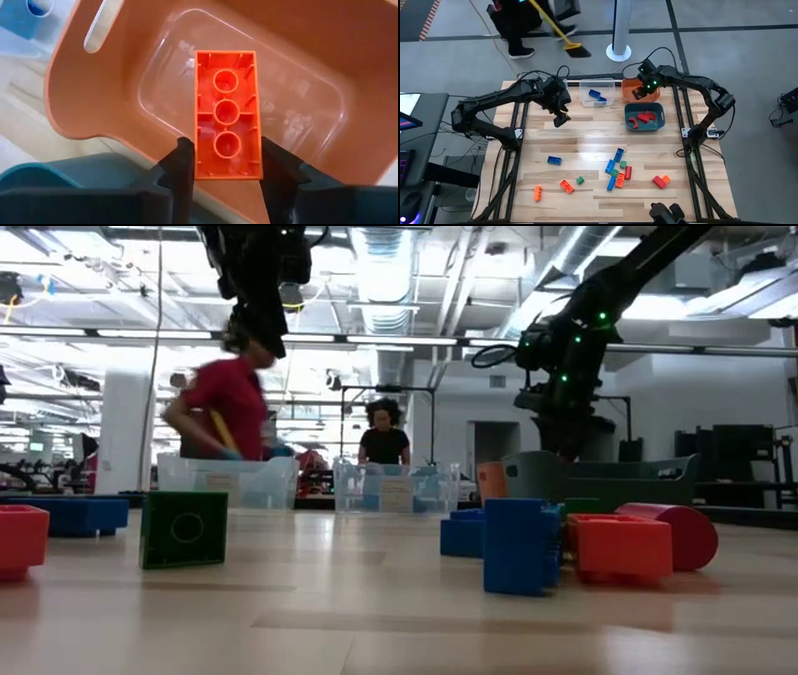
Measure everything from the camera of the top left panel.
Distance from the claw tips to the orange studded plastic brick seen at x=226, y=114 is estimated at 22 millimeters.
